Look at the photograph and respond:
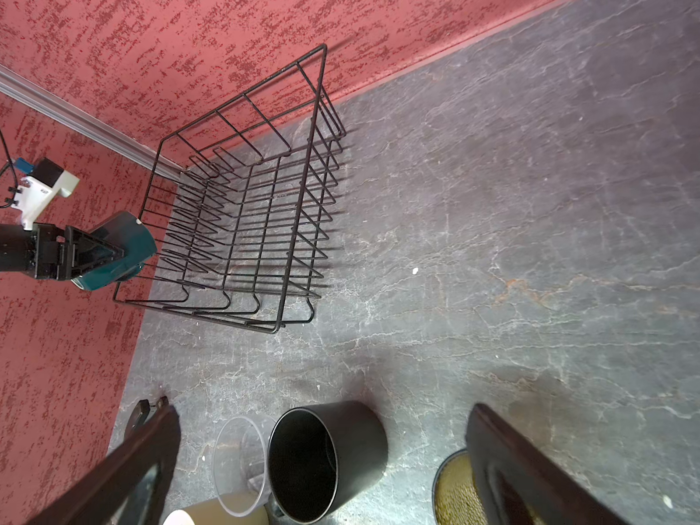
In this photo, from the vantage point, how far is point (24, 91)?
0.519 metres

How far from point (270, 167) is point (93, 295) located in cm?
51.6

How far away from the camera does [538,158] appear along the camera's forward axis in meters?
0.320

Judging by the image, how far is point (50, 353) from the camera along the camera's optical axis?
56.1cm

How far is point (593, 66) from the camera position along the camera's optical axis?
1.040 ft

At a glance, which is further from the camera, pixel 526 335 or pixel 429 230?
pixel 429 230

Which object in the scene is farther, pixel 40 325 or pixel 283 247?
pixel 40 325

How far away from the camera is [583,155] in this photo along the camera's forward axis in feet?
0.988

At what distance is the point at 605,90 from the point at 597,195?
0.102 m

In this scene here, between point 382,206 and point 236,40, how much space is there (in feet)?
1.075

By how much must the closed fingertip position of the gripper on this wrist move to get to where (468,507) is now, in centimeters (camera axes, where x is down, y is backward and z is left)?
(13.7, -15.9, -10.5)

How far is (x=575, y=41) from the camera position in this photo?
1.087ft

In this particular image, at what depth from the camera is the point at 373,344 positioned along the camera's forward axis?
1.173 ft

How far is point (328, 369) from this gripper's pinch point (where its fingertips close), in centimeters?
29.4

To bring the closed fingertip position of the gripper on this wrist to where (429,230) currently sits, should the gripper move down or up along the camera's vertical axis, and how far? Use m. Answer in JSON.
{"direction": "up", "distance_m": 0.085}

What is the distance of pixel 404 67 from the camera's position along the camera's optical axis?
443 millimetres

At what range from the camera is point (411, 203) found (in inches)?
14.95

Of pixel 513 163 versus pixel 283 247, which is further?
pixel 283 247

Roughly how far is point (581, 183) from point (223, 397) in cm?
52.5

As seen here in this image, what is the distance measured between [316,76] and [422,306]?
39.0cm

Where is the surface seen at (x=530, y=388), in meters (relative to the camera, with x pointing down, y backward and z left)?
(0.101, -0.275, -0.154)

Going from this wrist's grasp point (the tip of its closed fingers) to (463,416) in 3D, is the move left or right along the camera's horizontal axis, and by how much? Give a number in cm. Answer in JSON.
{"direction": "right", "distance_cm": 11.5}

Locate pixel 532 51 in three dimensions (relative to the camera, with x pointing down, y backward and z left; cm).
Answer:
(-22.2, -35.2, -20.4)

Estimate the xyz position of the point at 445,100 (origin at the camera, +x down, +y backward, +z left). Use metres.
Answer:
(-0.196, -0.393, -0.121)

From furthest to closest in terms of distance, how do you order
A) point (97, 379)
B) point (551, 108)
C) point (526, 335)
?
point (97, 379) > point (551, 108) > point (526, 335)

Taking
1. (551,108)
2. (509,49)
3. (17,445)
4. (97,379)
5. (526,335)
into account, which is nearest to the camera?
(526,335)

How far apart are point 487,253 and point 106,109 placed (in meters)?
0.794
